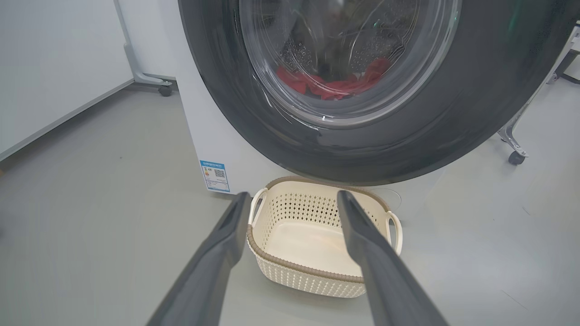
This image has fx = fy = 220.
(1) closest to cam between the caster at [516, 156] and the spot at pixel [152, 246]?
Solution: The spot at pixel [152, 246] is nearer the lens.
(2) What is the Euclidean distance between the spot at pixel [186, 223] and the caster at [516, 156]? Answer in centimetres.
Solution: My estimate is 127.5 cm.
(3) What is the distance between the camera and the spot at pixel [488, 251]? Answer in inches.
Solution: Depth: 22.3 in.
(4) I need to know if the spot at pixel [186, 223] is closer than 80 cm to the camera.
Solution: yep
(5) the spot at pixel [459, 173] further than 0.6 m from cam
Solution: yep
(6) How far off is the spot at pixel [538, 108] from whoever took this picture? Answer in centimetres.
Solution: 146.9 cm, roughly.
